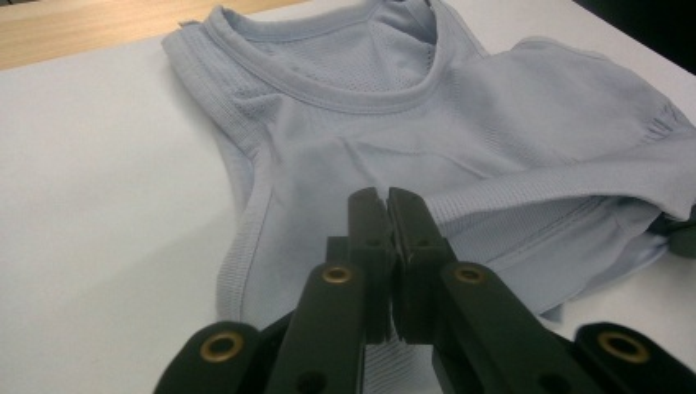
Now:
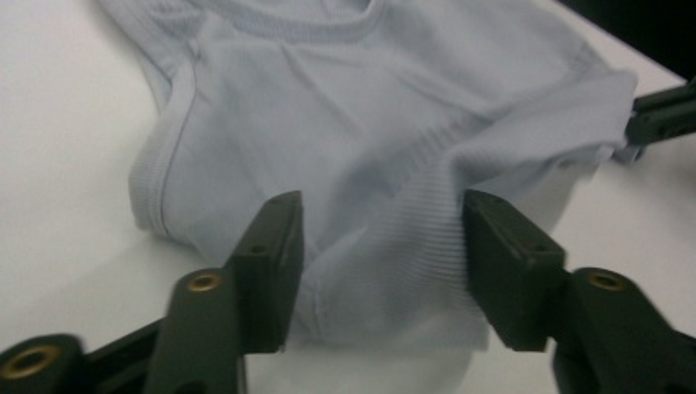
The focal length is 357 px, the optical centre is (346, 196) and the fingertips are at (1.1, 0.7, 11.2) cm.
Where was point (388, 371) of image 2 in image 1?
out of view
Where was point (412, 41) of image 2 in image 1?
[472, 108]
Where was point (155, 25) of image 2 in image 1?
[236, 110]
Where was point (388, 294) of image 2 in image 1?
out of view
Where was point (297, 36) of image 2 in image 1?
[359, 109]
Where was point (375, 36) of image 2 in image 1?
[434, 101]
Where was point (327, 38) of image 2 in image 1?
[387, 109]
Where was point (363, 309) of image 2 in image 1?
out of view
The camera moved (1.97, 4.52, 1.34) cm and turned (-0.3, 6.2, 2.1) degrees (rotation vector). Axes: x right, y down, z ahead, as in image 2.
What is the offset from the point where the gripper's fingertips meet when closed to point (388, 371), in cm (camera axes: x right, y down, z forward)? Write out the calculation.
Match in image 1: out of view, so can't triangulate
Estimated depth ~ 13.0 cm
Right of the camera = (x - centre x) * depth / focal length = (388 - 346) * 13.0 / 357 = 1.5 cm
Down from the camera = (y - centre y) * depth / focal length = (371 - 196) * 13.0 / 357 = 6.4 cm
From the fingertips = (right, down, depth) - fingertips = (1.5, 6.4, 13.0) - (1.1, 0.7, 11.2) = (0.4, 5.7, 1.8) cm
Is that point where the fingertips would close? no
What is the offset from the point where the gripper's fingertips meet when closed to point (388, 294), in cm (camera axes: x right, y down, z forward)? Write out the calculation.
Match in image 1: out of view, so can't triangulate
Estimated depth ~ 9.9 cm
Right of the camera = (x - centre x) * depth / focal length = (388 - 346) * 9.9 / 357 = 1.2 cm
Down from the camera = (y - centre y) * depth / focal length = (294 - 196) * 9.9 / 357 = 2.7 cm
From the fingertips = (right, down, depth) - fingertips = (1.2, 2.7, 9.9) - (1.1, 0.7, 11.2) = (0.1, 2.0, -1.3) cm
Is that point where the fingertips would close? maybe
